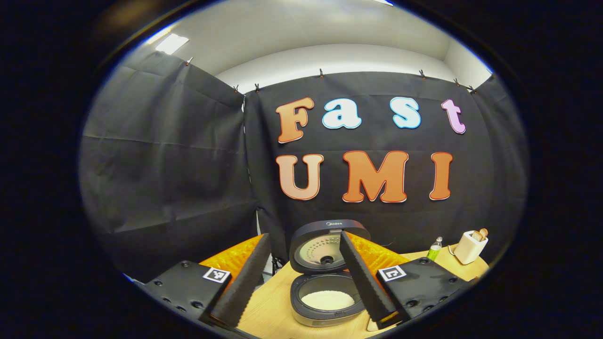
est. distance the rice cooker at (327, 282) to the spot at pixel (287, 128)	0.95 m
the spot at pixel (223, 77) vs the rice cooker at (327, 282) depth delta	0.84 m
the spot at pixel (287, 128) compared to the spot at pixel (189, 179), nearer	the spot at pixel (189, 179)
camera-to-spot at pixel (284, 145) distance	0.96 m
